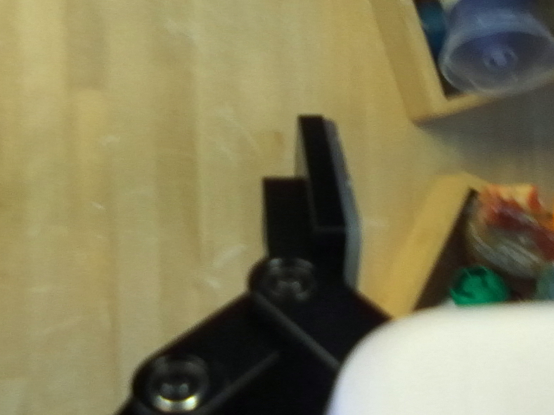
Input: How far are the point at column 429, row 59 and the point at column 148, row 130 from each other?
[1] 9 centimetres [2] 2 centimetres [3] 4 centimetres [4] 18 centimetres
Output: [4]
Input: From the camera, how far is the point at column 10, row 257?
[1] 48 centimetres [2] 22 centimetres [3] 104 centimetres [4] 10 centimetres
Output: [1]
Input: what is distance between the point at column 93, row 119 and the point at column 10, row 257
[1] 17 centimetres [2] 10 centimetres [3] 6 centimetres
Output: [2]
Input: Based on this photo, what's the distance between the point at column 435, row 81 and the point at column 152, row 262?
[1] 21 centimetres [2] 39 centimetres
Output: [1]
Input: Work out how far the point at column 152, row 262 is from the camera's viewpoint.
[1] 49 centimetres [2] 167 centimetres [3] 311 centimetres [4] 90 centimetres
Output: [1]
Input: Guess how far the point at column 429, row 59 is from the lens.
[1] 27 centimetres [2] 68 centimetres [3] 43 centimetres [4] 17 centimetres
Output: [3]
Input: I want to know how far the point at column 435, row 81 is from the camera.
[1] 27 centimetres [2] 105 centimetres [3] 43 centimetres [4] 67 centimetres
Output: [3]
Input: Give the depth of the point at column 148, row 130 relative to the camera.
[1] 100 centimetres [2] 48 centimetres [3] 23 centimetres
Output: [2]
